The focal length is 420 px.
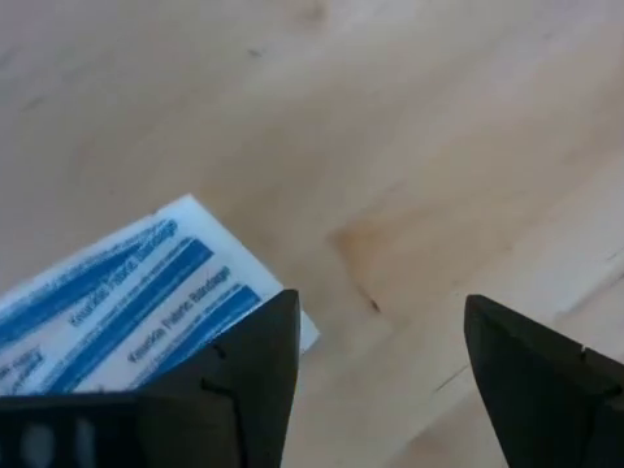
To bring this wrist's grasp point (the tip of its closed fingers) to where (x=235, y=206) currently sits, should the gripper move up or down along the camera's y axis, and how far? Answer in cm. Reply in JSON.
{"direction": "up", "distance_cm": 2.8}

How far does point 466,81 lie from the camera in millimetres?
127

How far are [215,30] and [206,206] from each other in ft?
0.147

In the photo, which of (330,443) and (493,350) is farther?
(330,443)

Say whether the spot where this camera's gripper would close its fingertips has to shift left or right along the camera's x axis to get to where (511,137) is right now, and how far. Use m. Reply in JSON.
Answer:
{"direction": "right", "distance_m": 0.047}

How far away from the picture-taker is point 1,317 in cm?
11.2

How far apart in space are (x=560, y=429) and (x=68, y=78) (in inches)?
4.93

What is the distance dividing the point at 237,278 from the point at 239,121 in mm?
42

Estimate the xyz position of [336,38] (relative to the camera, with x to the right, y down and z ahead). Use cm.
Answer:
(0.7, -5.4, 11.6)

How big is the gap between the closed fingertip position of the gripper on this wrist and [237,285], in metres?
0.041

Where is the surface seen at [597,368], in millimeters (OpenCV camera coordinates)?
(46, 22, 64)

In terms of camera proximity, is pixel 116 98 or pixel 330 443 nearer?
pixel 116 98

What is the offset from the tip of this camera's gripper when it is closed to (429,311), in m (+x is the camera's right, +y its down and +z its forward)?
(0.021, 0.007, 0.036)

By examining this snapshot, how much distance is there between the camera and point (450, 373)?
0.501 ft

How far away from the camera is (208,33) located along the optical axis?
0.356 feet

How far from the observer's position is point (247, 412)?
0.064m

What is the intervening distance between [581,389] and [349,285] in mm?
81

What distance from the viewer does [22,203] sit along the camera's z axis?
10.9 cm

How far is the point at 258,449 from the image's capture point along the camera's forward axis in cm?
7.0

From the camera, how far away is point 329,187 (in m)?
0.125

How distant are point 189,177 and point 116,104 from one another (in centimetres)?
2.4

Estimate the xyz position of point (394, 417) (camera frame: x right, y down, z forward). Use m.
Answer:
(0.031, 0.068, 0.152)

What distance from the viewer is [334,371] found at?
0.141 m

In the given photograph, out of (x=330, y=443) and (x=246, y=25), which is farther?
(x=330, y=443)

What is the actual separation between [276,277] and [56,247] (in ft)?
0.188
